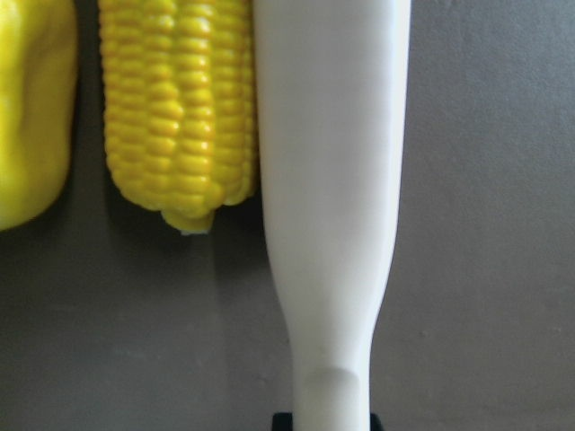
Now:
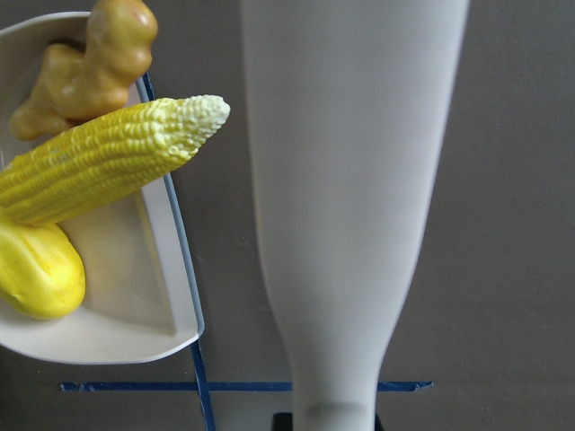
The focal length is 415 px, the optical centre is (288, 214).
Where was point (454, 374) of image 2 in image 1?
[409, 415]
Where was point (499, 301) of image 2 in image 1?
[497, 291]
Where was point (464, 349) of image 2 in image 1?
[431, 373]
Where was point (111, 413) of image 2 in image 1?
out of view
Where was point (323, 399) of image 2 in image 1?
moved
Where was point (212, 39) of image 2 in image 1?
out of view
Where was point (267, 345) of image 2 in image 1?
[60, 385]
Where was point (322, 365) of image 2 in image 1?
moved
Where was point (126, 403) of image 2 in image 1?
out of view
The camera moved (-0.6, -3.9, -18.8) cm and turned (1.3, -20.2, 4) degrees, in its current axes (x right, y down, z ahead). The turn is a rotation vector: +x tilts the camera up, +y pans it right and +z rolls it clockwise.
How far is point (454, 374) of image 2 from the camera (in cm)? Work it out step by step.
Same point in image 1: (409, 415)
Lens distortion: small
With the camera's turn undone = (409, 415) rotated by (-1.3, 20.2, -4) degrees = (616, 453)
Shift in x = 616 - 454 = 162 px
Pixels from centre = 616 - 288 = 328 px
Depth = (focal length × move right - pixels from centre × move ahead) / shift = (415 × (-0.6) - 328 × (-18.8)) / 162 = (-249 - (-6166.4)) / 162 = 5917.4 / 162 = 36.5 cm
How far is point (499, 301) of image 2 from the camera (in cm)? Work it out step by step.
Same point in image 1: (497, 291)
Lens distortion: small
With the camera's turn undone = (497, 291) rotated by (-1.3, 20.2, -4) degrees = (742, 301)
Shift in x = 742 - 499 = 243 px
Pixels from centre = 742 - 288 = 454 px
Depth = (focal length × move right - pixels from centre × move ahead) / shift = (415 × (-0.6) - 454 × (-18.8)) / 243 = (-249 - (-8535.2)) / 243 = 8286.2 / 243 = 34.1 cm
